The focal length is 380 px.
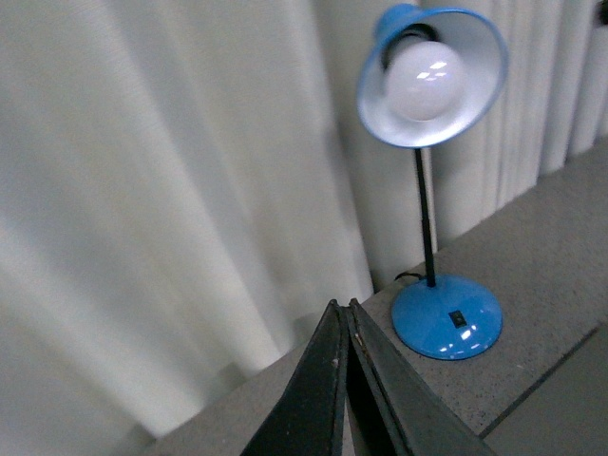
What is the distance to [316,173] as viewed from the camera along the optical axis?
0.438 m

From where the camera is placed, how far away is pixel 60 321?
1.195 feet

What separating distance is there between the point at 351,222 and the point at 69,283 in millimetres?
321

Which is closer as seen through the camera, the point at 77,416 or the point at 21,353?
the point at 21,353

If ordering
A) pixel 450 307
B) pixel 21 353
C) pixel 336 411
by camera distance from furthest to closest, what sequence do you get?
pixel 450 307, pixel 21 353, pixel 336 411

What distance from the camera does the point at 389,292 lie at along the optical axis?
0.580 metres

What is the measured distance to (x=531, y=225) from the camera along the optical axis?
2.018 feet

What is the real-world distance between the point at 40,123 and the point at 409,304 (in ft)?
1.507

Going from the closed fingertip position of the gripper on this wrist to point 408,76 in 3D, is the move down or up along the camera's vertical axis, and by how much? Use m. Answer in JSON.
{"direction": "up", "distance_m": 0.141}

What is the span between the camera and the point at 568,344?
1.440 ft

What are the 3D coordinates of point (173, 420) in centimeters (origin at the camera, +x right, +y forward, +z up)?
(-16.8, 48.5, -24.1)

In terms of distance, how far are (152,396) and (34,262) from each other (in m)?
0.218

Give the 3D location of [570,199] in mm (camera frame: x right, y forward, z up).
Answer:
(454, 639, 57)

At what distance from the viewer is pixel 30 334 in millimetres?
370

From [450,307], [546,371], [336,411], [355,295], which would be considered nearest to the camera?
[336,411]

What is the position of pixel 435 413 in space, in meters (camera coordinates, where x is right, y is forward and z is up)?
(0.023, 0.064, -0.031)

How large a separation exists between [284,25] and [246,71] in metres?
0.054

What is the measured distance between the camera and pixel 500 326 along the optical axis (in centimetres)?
47.3

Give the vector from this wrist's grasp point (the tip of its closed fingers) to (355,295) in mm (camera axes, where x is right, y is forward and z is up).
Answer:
(68, 460, -71)

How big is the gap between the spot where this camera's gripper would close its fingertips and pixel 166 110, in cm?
28.8

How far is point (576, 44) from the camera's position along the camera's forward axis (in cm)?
57.5

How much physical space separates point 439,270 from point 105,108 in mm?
494

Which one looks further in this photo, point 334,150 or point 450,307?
point 450,307

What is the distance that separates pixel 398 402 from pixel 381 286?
57.3 centimetres

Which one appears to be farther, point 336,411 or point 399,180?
point 399,180

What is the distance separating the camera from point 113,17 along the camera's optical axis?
27.8 cm

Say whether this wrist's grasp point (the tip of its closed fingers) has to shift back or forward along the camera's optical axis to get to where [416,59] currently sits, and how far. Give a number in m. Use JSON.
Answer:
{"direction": "forward", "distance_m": 0.182}
